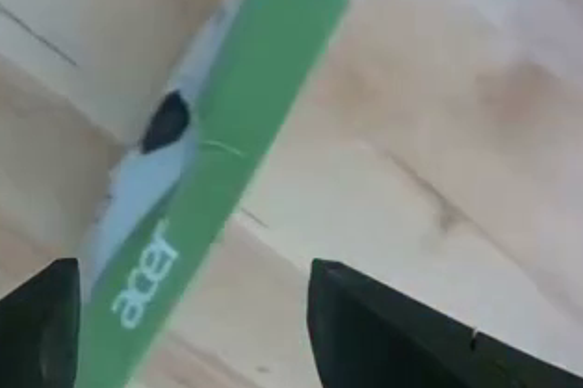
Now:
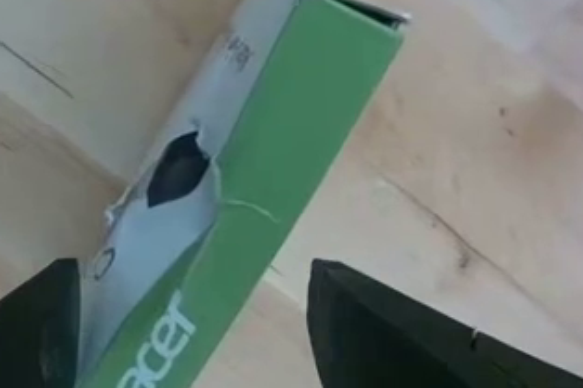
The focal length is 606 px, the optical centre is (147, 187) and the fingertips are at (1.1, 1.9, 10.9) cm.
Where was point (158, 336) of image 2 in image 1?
[146, 262]
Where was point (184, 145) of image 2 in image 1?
[171, 101]
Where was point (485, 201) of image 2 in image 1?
[465, 163]
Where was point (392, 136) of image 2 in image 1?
[376, 101]
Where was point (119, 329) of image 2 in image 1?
[113, 259]
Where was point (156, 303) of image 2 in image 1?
[144, 234]
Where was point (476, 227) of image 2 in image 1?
[456, 187]
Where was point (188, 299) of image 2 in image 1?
[171, 228]
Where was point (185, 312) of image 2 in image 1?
[169, 240]
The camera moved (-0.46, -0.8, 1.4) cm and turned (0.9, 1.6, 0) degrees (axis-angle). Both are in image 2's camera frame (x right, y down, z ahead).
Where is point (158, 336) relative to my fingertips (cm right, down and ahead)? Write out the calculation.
Match in image 1: (146, 262)
Lens distortion: small
With the camera's turn undone = (146, 262) rotated by (-0.9, -1.6, 0) degrees = (129, 272)
Disparity in y = 272 − 336 = -64 px
Pixels from centre = 272 − 187 = 85 px
Depth = (focal length × move down − pixels from centre × move ahead) / disparity = (606 × (-0.8) − 85 × 1.4) / (-64) = (-484.8 − 119) / (-64) = -603.8 / (-64) = 9.4 cm
Right of the camera = (x − centre x) × depth / focal length = (158 − 147) × 9.4 / 606 = 0.2 cm
Down from the camera = (y − centre y) × depth / focal length = (336 − 187) × 9.4 / 606 = 2.3 cm
From the fingertips = (right, down, depth) − fingertips = (0.2, 2.3, 9.4) − (1.1, 1.9, 10.9) = (-0.9, 0.4, -1.5) cm
Would closing now pinch that exact spot? yes
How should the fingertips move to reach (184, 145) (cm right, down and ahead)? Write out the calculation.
Match in image 1: (171, 101)
Lens distortion: small
With the camera's turn undone = (171, 101) rotated by (-0.9, -1.6, 0) degrees = (154, 111)
Disparity in y = 111 − 145 = -34 px
Pixels from centre = 111 − 187 = -76 px
Depth = (focal length × move down − pixels from centre × move ahead) / disparity = (606 × (-0.8) − (-76) × 1.4) / (-34) = (-484.8 − (-106.4)) / (-34) = -378.4 / (-34) = 11.1 cm
Right of the camera = (x − centre x) × depth / focal length = (184 − 147) × 11.1 / 606 = 0.7 cm
Down from the camera = (y − centre y) × depth / focal length = (145 − 187) × 11.1 / 606 = -0.8 cm
From the fingertips = (right, down, depth) − fingertips = (0.7, -0.8, 11.1) − (1.1, 1.9, 10.9) = (-0.4, -2.7, 0.2) cm
Would closing now pinch that exact spot? no
